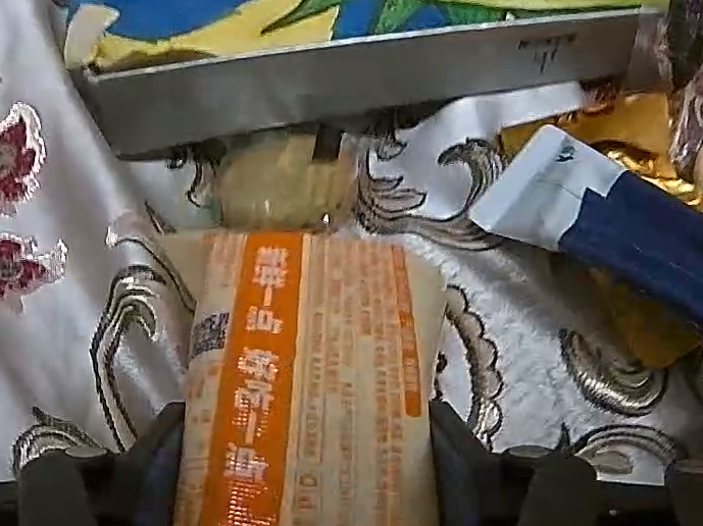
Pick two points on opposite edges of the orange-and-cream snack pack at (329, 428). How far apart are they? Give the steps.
True span ≈ 4.5 cm
Edges: (186, 428), (429, 428)
Span in the image = 429 - 186 = 243 px
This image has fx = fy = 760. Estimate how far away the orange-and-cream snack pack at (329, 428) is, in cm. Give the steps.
Depth = focal length × true span / span in the image = 760 × 4.5 / 243 = 14.1 cm
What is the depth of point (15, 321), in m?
0.210
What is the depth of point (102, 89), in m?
0.250
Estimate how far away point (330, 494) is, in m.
0.131
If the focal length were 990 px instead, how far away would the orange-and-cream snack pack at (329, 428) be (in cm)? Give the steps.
Depth = focal length × true span / span in the image = 990 × 4.5 / 243 = 18.3 cm
